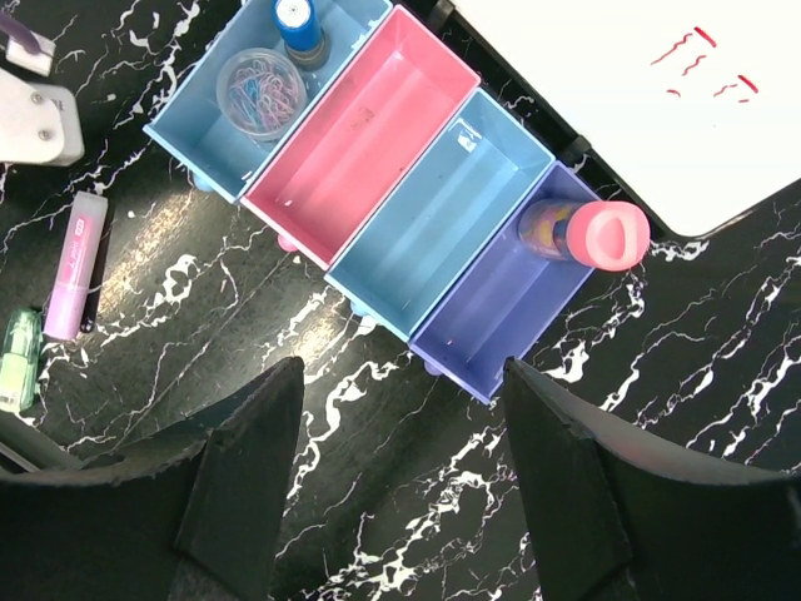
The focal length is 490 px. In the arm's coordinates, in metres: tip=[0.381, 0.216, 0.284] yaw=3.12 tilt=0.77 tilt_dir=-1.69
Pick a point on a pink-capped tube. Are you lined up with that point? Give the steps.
Pink-capped tube: pixel (79, 253)
Spot straight below the gripper: (377, 299)
Gap right in the image ~ -0.232 m
Gap up in the image ~ 0.039 m
Image right, in the arm's axes = (cos(yaw), sin(yaw)) = (cos(3.12), sin(3.12)) = (-1.000, 0.022)
Image up, in the arm's axes = (-sin(yaw), cos(yaw)) = (-0.022, -1.000)
Move = gap right * image right + gap up * image up = -0.232 * (-1.000, 0.022) + 0.039 * (-0.022, -1.000) = (0.231, -0.044) m
Goal = tip + move = (0.381, 0.216) + (0.231, -0.044) = (0.612, 0.172) m
Length of the move = sqrt(0.231**2 + (-0.044)**2) = 0.235 m
Lined up (within 0.02 m)? 0.235 >= 0.02, so no
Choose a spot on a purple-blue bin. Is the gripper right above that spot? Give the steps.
Purple-blue bin: pixel (513, 291)
Spot straight below the gripper: (377, 299)
Gap right in the image ~ 0.118 m
Gap up in the image ~ 0.003 m
Image right, in the arm's axes = (cos(yaw), sin(yaw)) = (cos(3.12), sin(3.12)) = (-1.000, 0.022)
Image up, in the arm's axes = (-sin(yaw), cos(yaw)) = (-0.022, -1.000)
Move = gap right * image right + gap up * image up = 0.118 * (-1.000, 0.022) + 0.003 * (-0.022, -1.000) = (-0.118, 0.000) m
Goal = tip + move = (0.381, 0.216) + (-0.118, 0.000) = (0.263, 0.216) m
Length of the move = sqrt((-0.118)**2 + 0.000**2) = 0.118 m
Lined up (within 0.02 m)? 0.118 >= 0.02, so no
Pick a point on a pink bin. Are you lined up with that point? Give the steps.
Pink bin: pixel (404, 87)
Spot straight below the gripper: (377, 299)
Gap right in the image ~ 0.025 m
Gap up in the image ~ 0.169 m
Image right, in the arm's axes = (cos(yaw), sin(yaw)) = (cos(3.12), sin(3.12)) = (-1.000, 0.022)
Image up, in the arm's axes = (-sin(yaw), cos(yaw)) = (-0.022, -1.000)
Move = gap right * image right + gap up * image up = 0.025 * (-1.000, 0.022) + 0.169 * (-0.022, -1.000) = (-0.029, -0.168) m
Goal = tip + move = (0.381, 0.216) + (-0.029, -0.168) = (0.352, 0.048) m
Length of the move = sqrt((-0.029)**2 + (-0.168)**2) = 0.170 m
Lined up (within 0.02 m)? 0.170 >= 0.02, so no
